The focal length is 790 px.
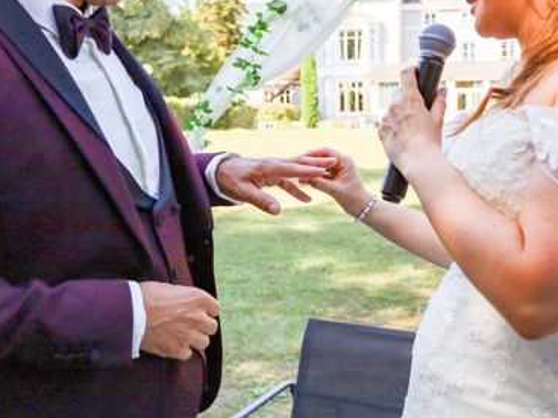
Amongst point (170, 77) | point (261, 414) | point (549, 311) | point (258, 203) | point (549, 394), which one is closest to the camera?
point (549, 311)

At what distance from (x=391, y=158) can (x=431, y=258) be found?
771 mm

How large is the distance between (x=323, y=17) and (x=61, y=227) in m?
4.95

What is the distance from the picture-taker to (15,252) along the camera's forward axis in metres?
1.58

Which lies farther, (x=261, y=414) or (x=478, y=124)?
(x=261, y=414)

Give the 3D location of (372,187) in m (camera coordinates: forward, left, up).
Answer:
(14.75, -1.76, 0.42)

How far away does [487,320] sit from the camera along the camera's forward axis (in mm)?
1823

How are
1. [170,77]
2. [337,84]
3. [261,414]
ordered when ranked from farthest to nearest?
[337,84]
[170,77]
[261,414]

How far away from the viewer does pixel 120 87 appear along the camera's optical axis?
191 cm

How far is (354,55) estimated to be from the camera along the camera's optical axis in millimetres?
47147

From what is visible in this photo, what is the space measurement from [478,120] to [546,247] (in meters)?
0.54

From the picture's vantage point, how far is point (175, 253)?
1.84 m

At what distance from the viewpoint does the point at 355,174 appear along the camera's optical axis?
2425mm

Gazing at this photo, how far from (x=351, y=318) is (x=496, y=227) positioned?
615 cm

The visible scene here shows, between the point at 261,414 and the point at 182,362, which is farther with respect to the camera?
the point at 261,414

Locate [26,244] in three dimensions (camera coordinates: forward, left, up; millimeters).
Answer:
(1573, 495, -68)

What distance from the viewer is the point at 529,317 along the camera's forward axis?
4.81 feet

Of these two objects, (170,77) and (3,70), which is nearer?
(3,70)

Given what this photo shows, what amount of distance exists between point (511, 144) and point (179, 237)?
2.60ft

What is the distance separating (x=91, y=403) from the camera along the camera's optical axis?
167 centimetres

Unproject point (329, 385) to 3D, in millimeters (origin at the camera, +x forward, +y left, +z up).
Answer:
(3817, -245, -840)

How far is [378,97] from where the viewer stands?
47.7 meters

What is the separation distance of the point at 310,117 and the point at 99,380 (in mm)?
38349
